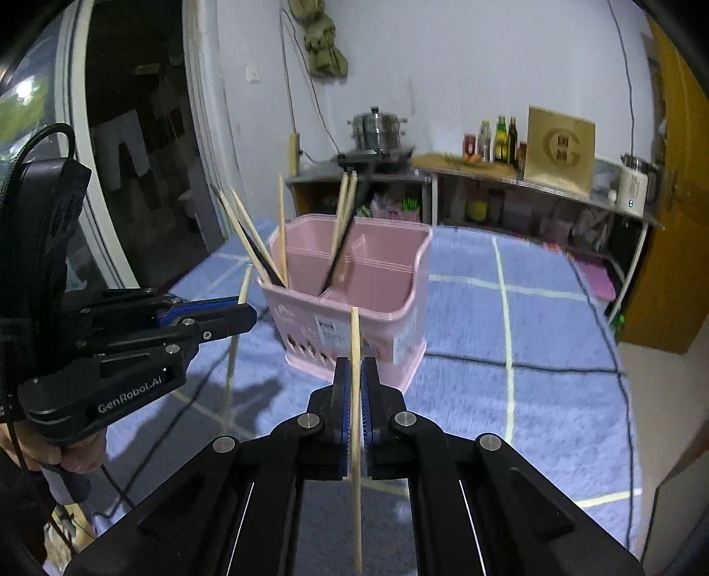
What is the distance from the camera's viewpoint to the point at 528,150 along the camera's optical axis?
2.532ft

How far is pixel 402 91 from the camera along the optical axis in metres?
1.183

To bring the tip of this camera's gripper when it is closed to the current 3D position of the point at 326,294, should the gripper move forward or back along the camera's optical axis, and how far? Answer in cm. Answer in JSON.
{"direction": "forward", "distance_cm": 11.2}

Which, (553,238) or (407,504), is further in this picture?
(553,238)

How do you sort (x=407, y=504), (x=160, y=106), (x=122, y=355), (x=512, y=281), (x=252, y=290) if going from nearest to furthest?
(x=122, y=355)
(x=407, y=504)
(x=512, y=281)
(x=252, y=290)
(x=160, y=106)

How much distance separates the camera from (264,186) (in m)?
1.194

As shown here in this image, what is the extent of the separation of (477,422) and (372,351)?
0.122m

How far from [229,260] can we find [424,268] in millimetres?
464

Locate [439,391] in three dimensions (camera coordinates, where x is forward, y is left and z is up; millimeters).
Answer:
(251, -86, -94)

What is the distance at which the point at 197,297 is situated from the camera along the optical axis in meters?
0.441

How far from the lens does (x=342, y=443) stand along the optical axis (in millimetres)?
73

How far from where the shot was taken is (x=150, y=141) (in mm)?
1941

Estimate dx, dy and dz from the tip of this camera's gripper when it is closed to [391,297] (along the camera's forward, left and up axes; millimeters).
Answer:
(106, -32, 37)

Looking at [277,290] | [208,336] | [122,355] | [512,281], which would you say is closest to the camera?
[122,355]

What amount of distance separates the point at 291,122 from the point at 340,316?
1376mm

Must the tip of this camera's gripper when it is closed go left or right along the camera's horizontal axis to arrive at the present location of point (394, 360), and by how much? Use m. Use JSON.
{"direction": "right", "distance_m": 0.033}

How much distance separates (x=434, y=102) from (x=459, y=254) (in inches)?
48.36

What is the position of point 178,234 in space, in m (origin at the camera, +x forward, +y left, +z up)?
(2.912, 2.236, 0.806)

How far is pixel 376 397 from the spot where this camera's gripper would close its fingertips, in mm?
38

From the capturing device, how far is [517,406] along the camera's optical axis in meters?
0.216

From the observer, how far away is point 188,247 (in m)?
2.487

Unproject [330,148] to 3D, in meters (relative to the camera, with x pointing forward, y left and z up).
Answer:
(1.528, 0.139, 0.933)

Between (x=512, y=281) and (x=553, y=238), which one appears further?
(x=553, y=238)

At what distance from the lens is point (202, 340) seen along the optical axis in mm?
127

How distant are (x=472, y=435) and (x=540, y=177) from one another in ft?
3.433

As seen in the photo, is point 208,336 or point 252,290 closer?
point 208,336

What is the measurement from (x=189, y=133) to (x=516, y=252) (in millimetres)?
3046
